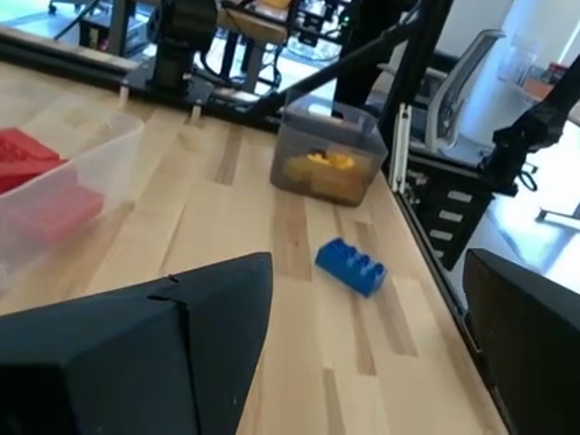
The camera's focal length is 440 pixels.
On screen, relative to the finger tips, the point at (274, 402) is lower.
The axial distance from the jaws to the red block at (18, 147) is 0.286 m.
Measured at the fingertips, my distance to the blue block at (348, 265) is 0.325 m.
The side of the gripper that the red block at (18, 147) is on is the left.
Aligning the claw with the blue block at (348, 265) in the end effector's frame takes 0.009 m to the right and 0.157 m down.
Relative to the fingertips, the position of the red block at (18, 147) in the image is higher.
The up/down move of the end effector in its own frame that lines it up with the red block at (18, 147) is 0.040 m down.
